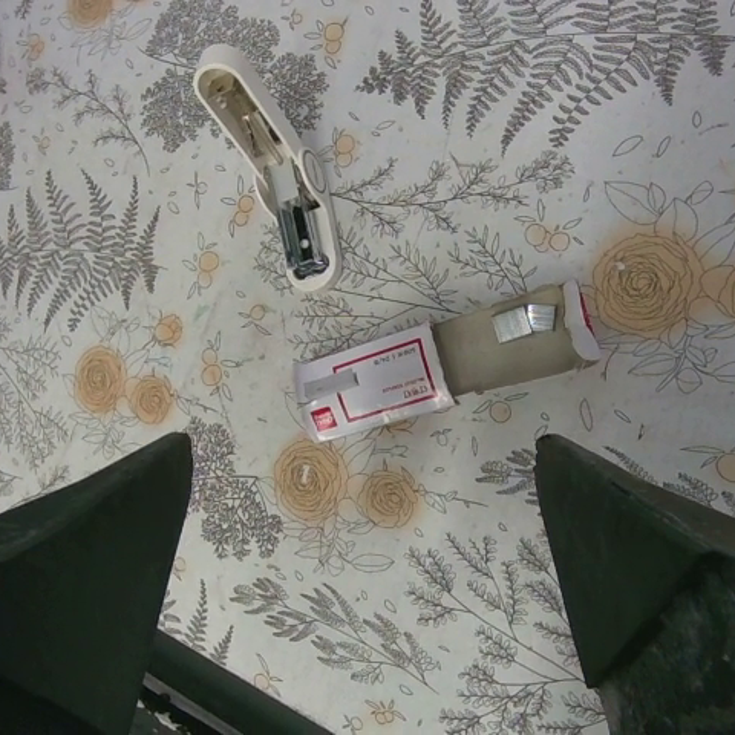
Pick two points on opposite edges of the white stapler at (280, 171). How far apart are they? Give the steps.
Real size ≈ 10.9 cm
Edges: (217, 45), (334, 280)
Size in pixels = √((334 − 217)² + (280 − 45)²) = 263 px
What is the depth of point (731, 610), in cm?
6.9
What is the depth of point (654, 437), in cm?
23.3
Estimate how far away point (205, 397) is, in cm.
31.6
